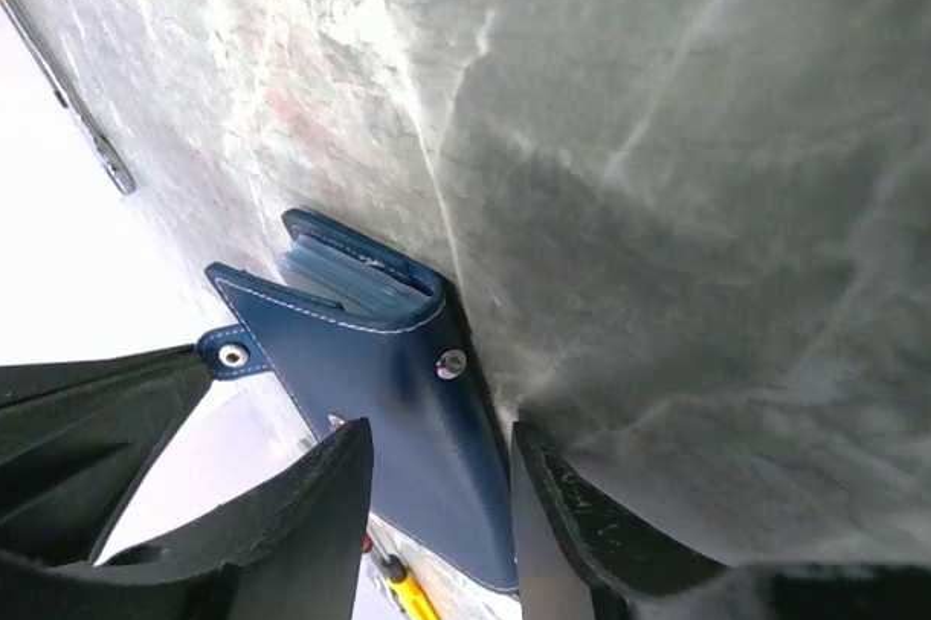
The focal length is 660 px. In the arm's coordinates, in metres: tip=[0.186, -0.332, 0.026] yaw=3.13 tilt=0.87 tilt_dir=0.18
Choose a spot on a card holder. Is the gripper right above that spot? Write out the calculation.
Card holder: at (364, 356)
Going straight down, the gripper lands at: (458, 426)
Gap right in the image: about -0.024 m
Gap up in the image: about 0.010 m
Image right, in the arm's axes = (cos(yaw), sin(yaw)) = (cos(3.13), sin(3.13)) = (-1.000, 0.012)
Image up, in the arm's axes = (-sin(yaw), cos(yaw)) = (-0.012, -1.000)
Move = gap right * image right + gap up * image up = -0.024 * (-1.000, 0.012) + 0.010 * (-0.012, -1.000) = (0.024, -0.010) m
Goal = tip + move = (0.186, -0.332) + (0.024, -0.010) = (0.210, -0.342) m
Distance to move = sqrt(0.024^2 + (-0.010)^2) = 0.026 m
Lined up (within 0.02 m)? 0.026 >= 0.02, so no
